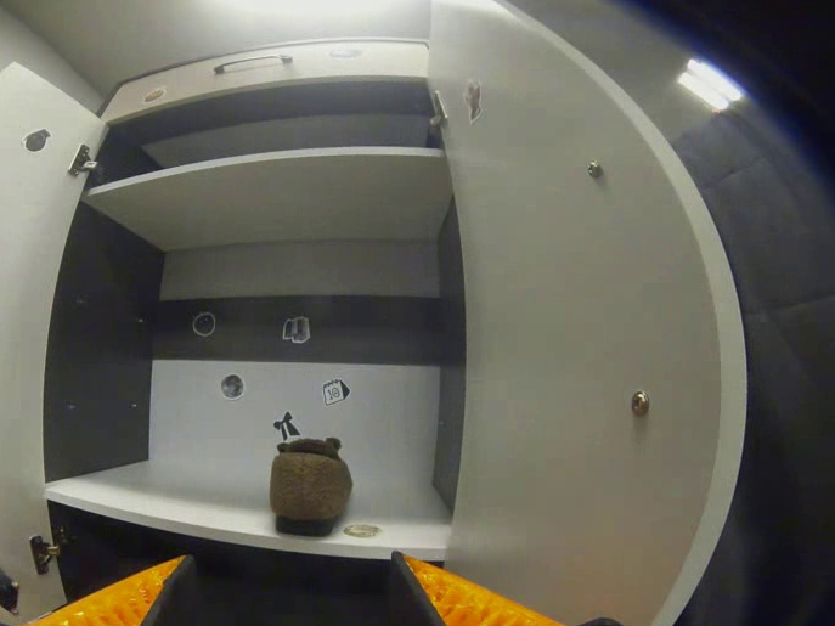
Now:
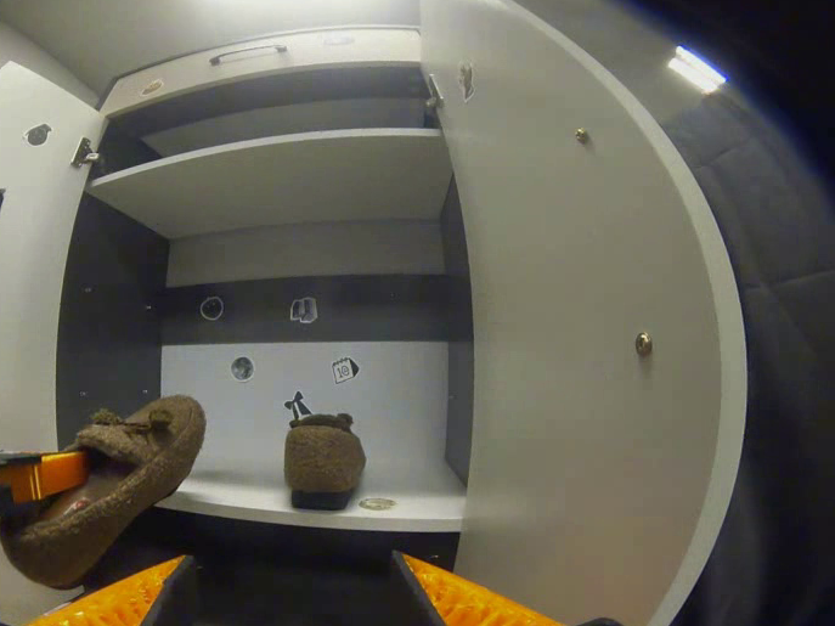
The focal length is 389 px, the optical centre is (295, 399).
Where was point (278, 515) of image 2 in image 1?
[263, 540]
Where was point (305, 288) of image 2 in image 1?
[298, 307]
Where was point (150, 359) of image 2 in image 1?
[140, 373]
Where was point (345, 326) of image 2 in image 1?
[337, 347]
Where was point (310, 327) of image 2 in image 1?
[302, 347]
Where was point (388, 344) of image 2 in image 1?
[379, 367]
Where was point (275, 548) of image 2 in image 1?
[261, 570]
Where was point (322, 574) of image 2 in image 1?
[306, 595]
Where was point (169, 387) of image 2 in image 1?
[158, 402]
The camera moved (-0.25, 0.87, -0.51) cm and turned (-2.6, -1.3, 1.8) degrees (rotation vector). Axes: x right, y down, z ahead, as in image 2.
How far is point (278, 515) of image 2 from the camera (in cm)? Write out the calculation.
In image 1: (263, 540)
Lens distortion: too large to triangulate
Depth ≈ 36.9 cm
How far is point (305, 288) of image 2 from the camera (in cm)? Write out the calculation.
In image 1: (298, 307)
Lens distortion: too large to triangulate
Depth ≈ 65.2 cm
